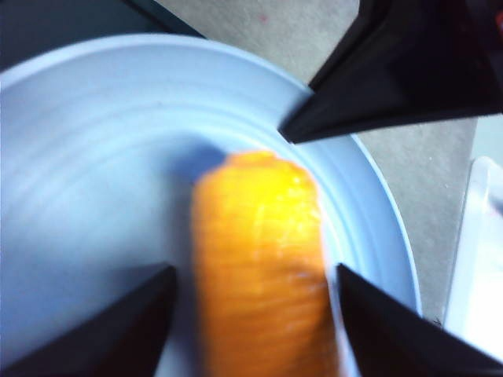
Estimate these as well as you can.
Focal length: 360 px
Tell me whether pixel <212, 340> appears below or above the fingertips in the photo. below
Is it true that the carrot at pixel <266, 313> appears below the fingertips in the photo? yes
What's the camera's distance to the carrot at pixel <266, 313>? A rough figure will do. approx. 10 cm
